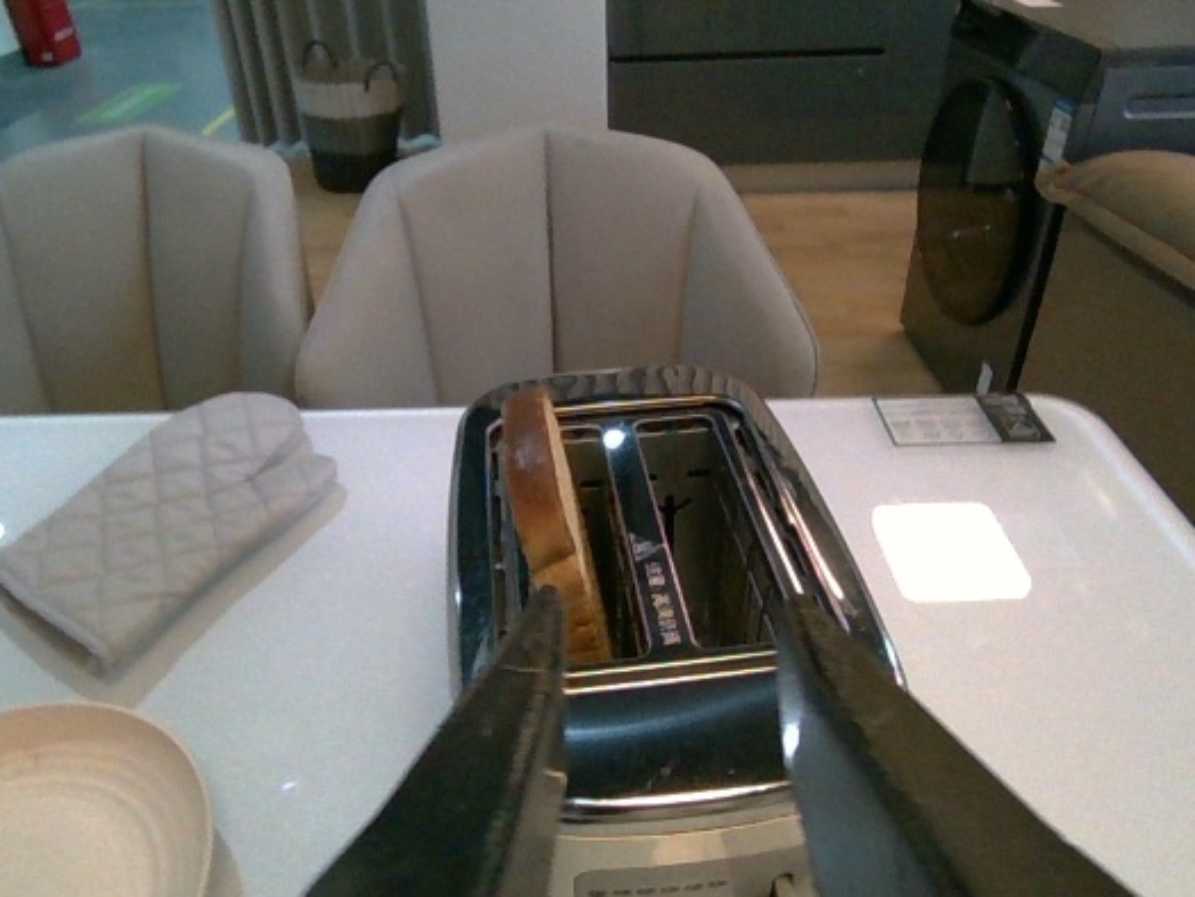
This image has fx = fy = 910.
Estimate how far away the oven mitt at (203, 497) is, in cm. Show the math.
Actual size ≈ 24.1 cm
Edge pixels: (32, 612), (304, 430)
Size in the image = √((304 − 32)² + (612 − 430)²) = 327 px
Distance = focal length × actual size ÷ size in the image = 910 × 24.1 ÷ 327 = 67.1 cm
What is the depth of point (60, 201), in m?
0.946
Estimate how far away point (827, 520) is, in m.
0.372
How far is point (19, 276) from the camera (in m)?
0.959
